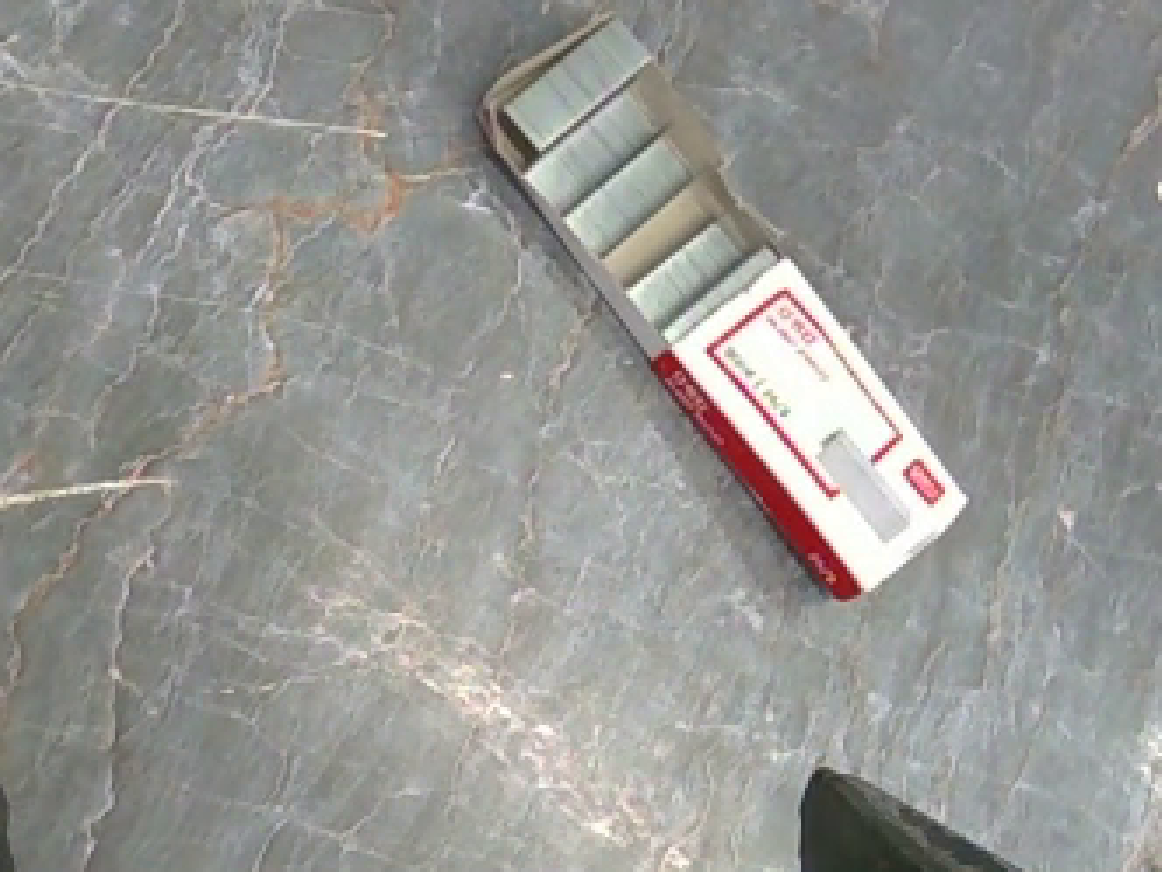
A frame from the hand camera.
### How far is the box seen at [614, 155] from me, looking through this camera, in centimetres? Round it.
31 cm

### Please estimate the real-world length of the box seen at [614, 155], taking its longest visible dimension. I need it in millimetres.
134 mm

